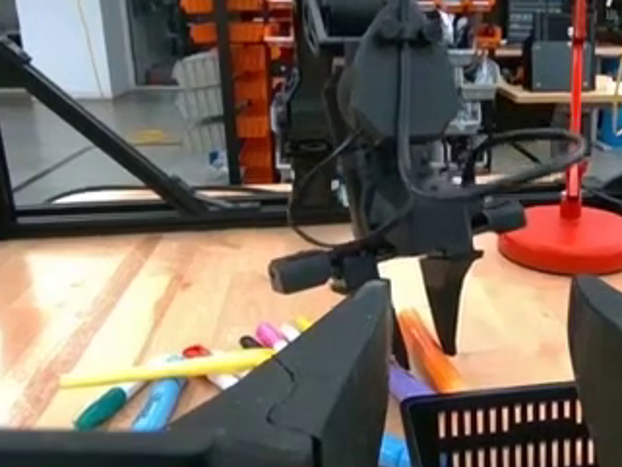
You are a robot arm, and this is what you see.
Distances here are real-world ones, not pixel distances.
* **point-to-point distance the spot at pixel 210,239–the spot at pixel 39,264:** 17.0 centimeters.
* **the spot at pixel 208,229 depth from viewpoint:** 76.5 centimeters.
* **the spot at pixel 570,24 depth:** 221.6 centimeters.
* **the spot at pixel 208,229 to the spot at pixel 547,82 dist:** 181.3 centimeters.
* **straight-line distance the spot at pixel 398,128 to the spot at pixel 570,24:** 221.9 centimeters.
* **the spot at pixel 547,82 rearward offset from the spot at pixel 39,264:** 148.2 centimeters.
* **closest to lens, the spot at pixel 524,342 or the spot at pixel 398,128:** The spot at pixel 398,128.
